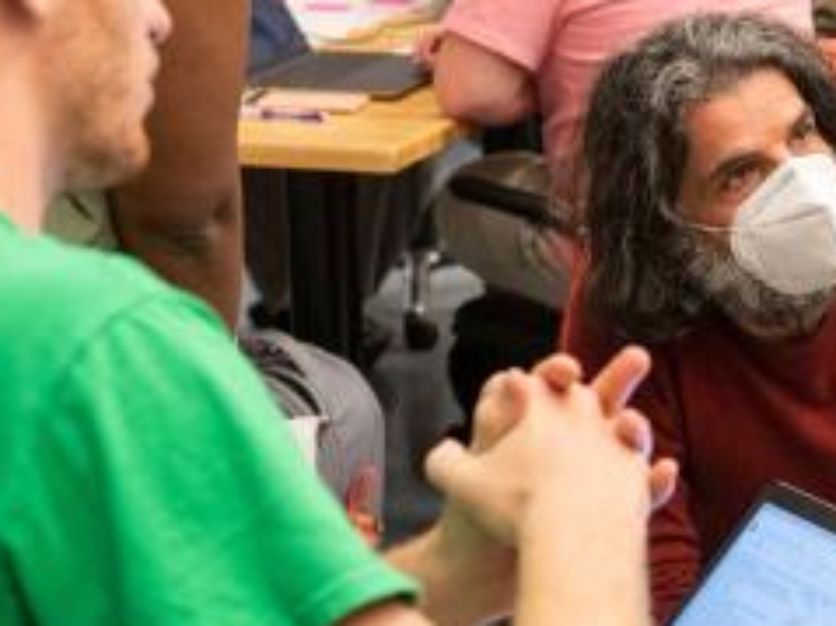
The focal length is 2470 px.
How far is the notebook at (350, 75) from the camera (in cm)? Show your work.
Opposite edges: (269, 67), (428, 81)
Physical size: about 20.9 cm
Size in pixels = sqrt((428 - 269)^2 + (81 - 67)^2) = 160 px
Depth = focal length * physical size / size in pixels = 2470 * 20.9 / 160 = 322.6 cm
